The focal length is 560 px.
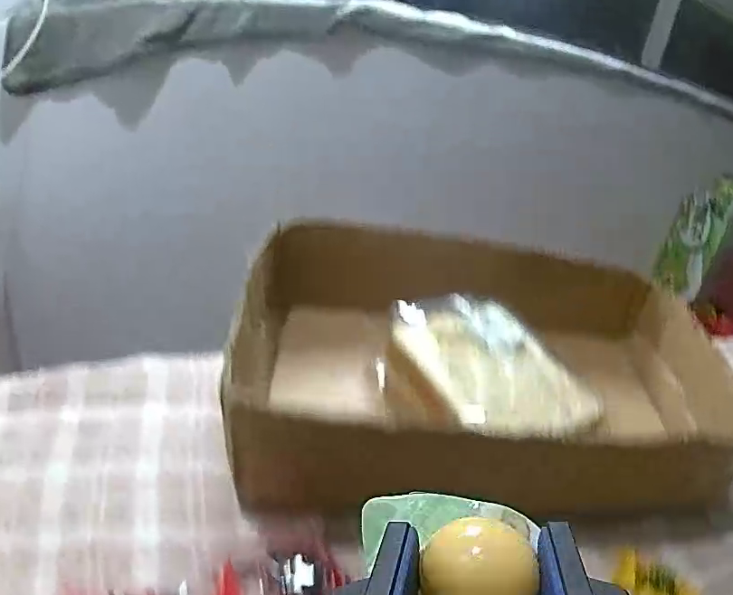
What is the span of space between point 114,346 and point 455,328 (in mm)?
610

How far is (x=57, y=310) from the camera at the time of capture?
2.275 ft

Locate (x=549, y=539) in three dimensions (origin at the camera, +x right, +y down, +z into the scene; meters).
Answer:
(0.037, 0.050, 0.103)

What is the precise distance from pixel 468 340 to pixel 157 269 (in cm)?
54.2

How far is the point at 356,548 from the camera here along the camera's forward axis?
0.222 meters

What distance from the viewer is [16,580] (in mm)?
182

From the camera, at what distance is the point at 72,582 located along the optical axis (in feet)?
0.613

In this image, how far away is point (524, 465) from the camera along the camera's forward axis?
0.701 feet

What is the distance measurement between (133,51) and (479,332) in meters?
0.522

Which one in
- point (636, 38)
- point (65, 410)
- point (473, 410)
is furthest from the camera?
point (636, 38)

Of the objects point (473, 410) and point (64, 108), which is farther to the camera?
point (64, 108)

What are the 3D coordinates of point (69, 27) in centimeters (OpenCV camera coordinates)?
(-35.4, -32.1, 52.3)

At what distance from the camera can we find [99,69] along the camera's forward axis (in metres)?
0.561

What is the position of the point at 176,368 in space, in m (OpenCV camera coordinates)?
(-0.111, 0.037, 0.310)

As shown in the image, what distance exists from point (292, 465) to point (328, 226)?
0.171 m

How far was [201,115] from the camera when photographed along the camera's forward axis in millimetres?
633

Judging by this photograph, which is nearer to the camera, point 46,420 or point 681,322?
point 46,420

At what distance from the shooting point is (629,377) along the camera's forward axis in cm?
34.6

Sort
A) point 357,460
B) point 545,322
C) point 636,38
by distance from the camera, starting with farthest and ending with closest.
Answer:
point 636,38
point 545,322
point 357,460

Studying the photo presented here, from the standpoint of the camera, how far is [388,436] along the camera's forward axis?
203mm

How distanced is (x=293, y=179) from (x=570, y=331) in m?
0.444

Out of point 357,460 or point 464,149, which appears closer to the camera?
point 357,460

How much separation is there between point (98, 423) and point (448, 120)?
591 mm
